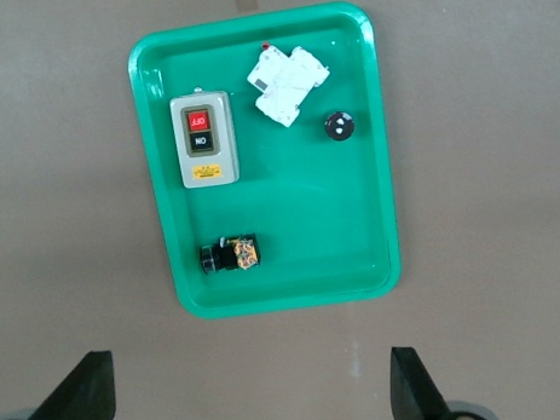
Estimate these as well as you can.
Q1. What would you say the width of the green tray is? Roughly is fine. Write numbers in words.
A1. twenty-six centimetres

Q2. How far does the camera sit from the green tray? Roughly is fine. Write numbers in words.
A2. fifty-five centimetres

